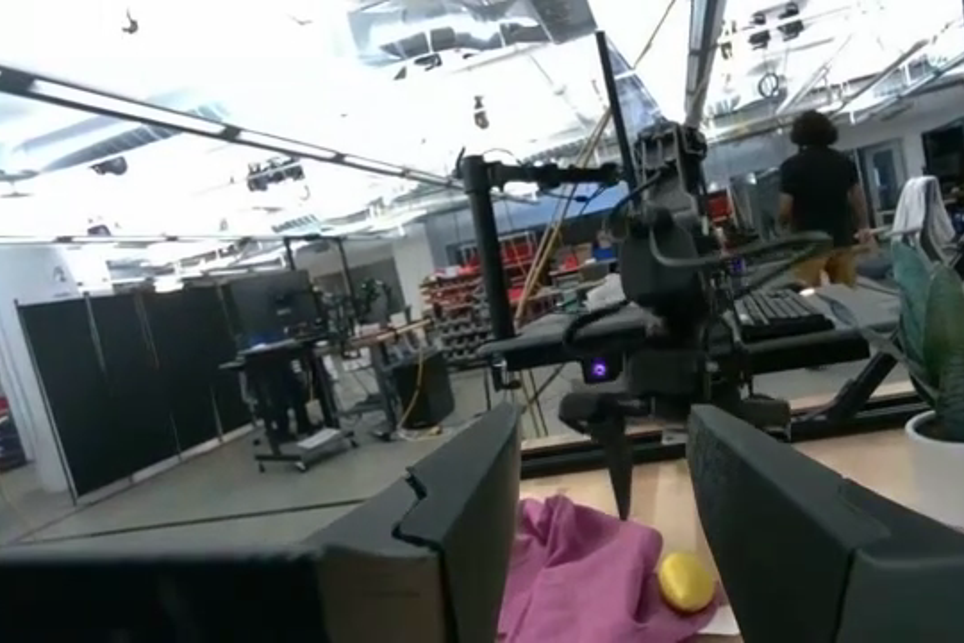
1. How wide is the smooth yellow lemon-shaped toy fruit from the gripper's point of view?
36 mm
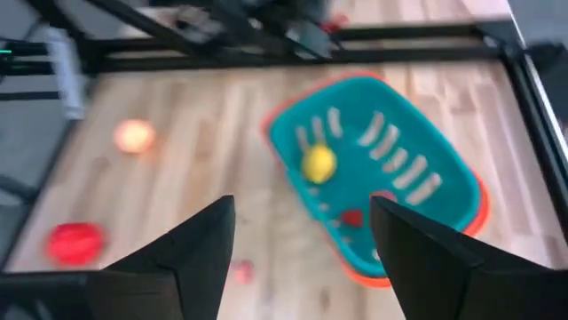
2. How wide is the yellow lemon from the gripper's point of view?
44 mm
